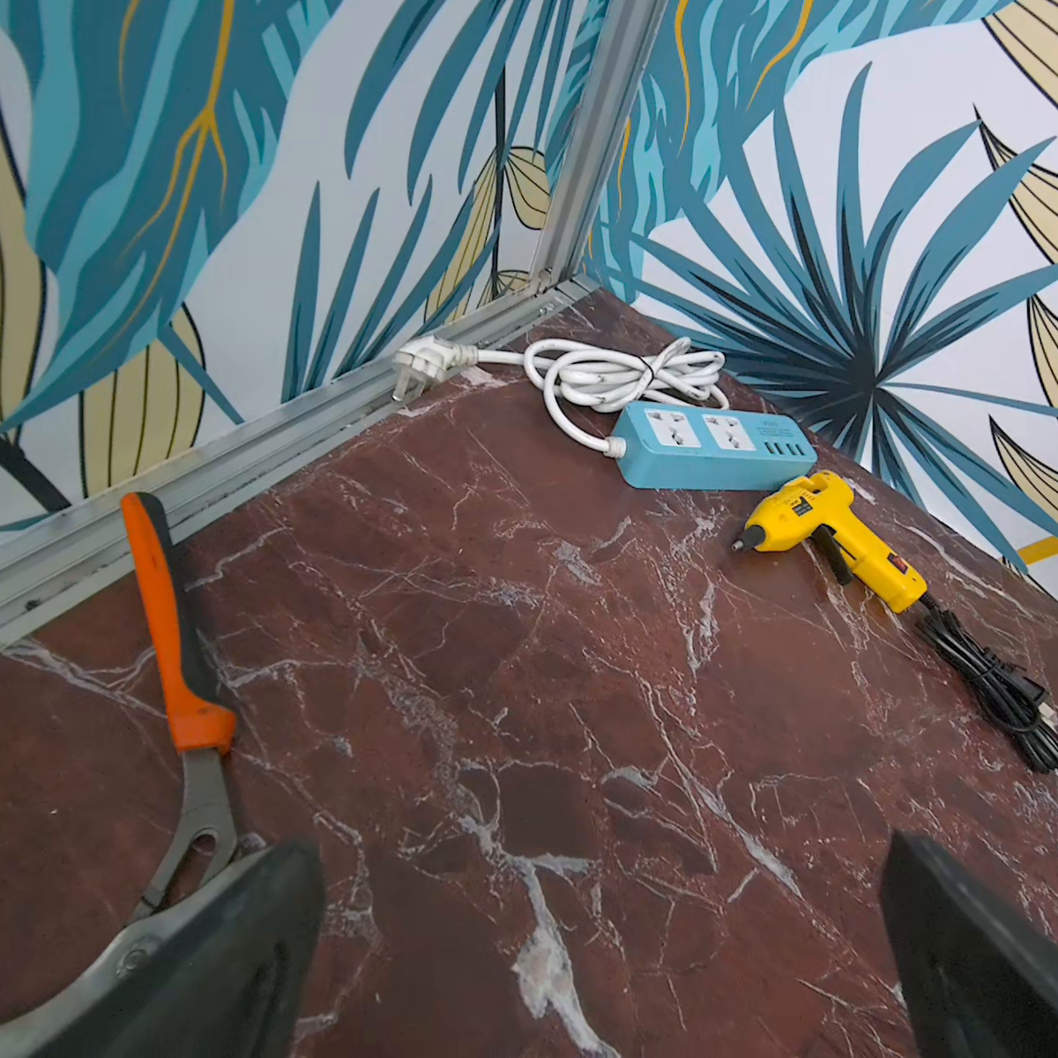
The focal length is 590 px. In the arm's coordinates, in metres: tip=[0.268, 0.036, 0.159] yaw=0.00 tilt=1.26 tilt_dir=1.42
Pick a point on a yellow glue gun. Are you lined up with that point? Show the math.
Yellow glue gun: pixel (806, 512)
Where the gripper would land if lowered straight down: (412, 998)
Offset right in the image ~ 0.205 m
Offset up in the image ~ 0.258 m
Image right, in the arm's axes = (cos(yaw), sin(yaw)) = (cos(0.00), sin(0.00)) = (1.000, 0.000)
Image up, in the arm's axes = (-sin(yaw), cos(yaw)) = (0.000, 1.000)
Move = offset right * image right + offset up * image up = 0.205 * (1.000, 0.000) + 0.258 * (0.000, 1.000) = (0.205, 0.258) m
Goal = tip + move = (0.268, 0.036) + (0.205, 0.258) = (0.473, 0.294) m
Length of the move = sqrt(0.205**2 + 0.258**2) = 0.330 m
Lined up (within 0.02 m)? 0.330 >= 0.02, so no
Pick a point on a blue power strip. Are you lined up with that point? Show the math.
Blue power strip: pixel (718, 450)
Where the gripper would land if lowered straight down: (412, 998)
Offset right in the image ~ 0.140 m
Offset up in the image ~ 0.290 m
Image right, in the arm's axes = (cos(yaw), sin(yaw)) = (cos(0.00), sin(0.00)) = (1.000, 0.000)
Image up, in the arm's axes = (-sin(yaw), cos(yaw)) = (0.000, 1.000)
Move = offset right * image right + offset up * image up = 0.140 * (1.000, 0.000) + 0.290 * (0.000, 1.000) = (0.140, 0.290) m
Goal = tip + move = (0.268, 0.036) + (0.140, 0.290) = (0.408, 0.326) m
Length of the move = sqrt(0.140**2 + 0.290**2) = 0.322 m
Lined up (within 0.02 m)? 0.322 >= 0.02, so no
